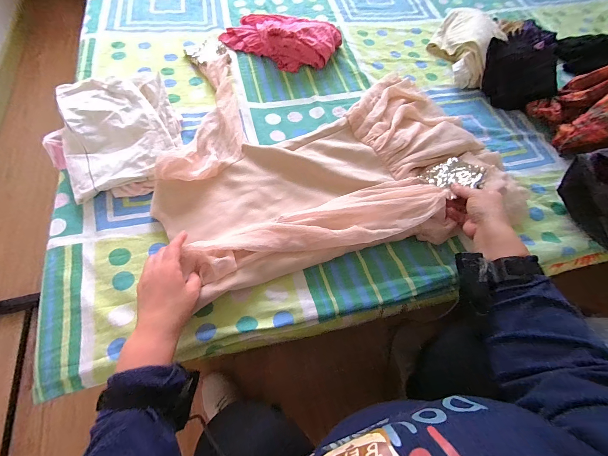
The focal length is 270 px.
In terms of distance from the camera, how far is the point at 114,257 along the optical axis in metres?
0.467

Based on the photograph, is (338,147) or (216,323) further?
(338,147)

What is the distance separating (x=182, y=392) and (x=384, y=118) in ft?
2.088

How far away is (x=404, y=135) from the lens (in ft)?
1.919

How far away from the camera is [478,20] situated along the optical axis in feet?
2.553

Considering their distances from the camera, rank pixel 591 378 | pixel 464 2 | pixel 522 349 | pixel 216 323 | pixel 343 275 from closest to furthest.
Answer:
pixel 591 378 → pixel 522 349 → pixel 216 323 → pixel 343 275 → pixel 464 2

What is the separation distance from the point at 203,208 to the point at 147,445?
0.348m

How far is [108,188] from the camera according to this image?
50.3 cm

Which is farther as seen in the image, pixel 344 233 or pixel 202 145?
pixel 202 145

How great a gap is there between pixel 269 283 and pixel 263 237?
8.1cm

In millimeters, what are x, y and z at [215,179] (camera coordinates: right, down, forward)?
(-172, -95, 534)

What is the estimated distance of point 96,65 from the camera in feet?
2.202

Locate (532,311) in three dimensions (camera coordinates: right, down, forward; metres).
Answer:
(0.288, 0.106, 0.346)

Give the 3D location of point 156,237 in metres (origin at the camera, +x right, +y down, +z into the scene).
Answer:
(-0.264, 0.016, 0.489)

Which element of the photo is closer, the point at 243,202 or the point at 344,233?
the point at 344,233

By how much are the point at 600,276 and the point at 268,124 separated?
801mm

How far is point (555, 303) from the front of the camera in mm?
341

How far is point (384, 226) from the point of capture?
48.9 cm

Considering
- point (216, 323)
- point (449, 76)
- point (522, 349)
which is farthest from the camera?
point (449, 76)

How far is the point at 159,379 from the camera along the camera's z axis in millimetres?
314

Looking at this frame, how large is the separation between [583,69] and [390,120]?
598 millimetres

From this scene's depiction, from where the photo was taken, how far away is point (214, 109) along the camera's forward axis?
636 millimetres

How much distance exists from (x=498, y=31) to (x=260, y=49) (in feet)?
2.140
